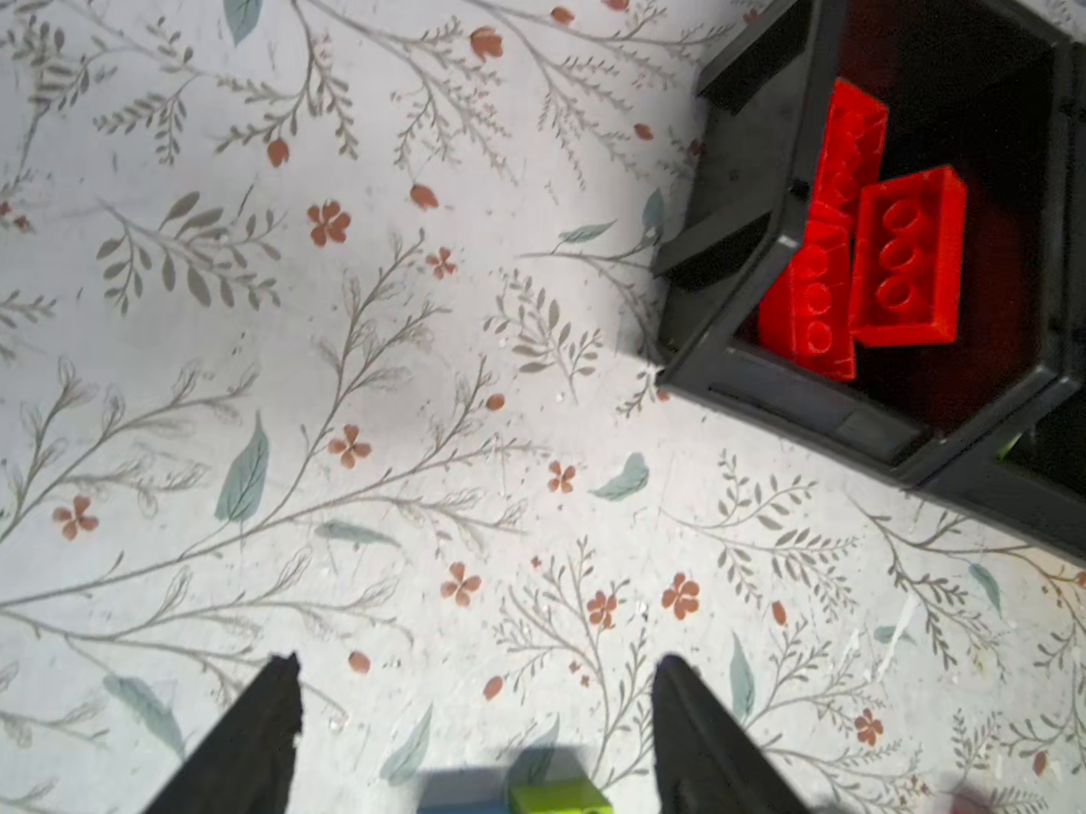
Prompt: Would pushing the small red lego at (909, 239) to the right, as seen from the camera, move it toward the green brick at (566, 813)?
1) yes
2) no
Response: 2

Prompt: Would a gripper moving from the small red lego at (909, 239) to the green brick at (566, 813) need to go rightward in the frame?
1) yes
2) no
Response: 2

